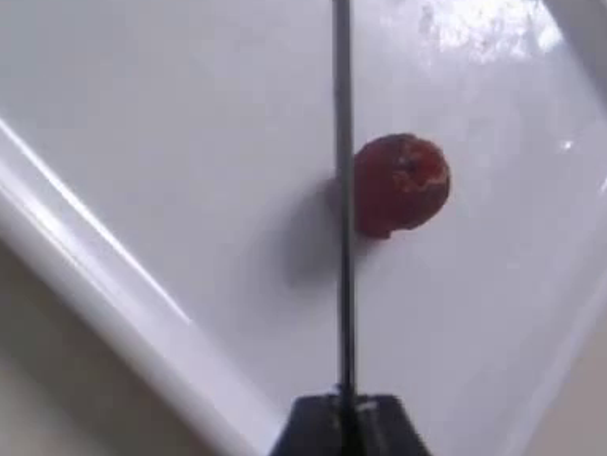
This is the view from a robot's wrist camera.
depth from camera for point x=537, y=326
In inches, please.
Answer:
9.2 in
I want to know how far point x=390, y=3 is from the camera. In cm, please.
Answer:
21.8 cm
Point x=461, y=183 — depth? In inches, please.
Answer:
8.9 in
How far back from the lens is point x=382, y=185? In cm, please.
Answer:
18.7 cm
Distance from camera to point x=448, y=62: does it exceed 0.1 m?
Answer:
Yes
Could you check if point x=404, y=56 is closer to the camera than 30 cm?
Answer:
Yes
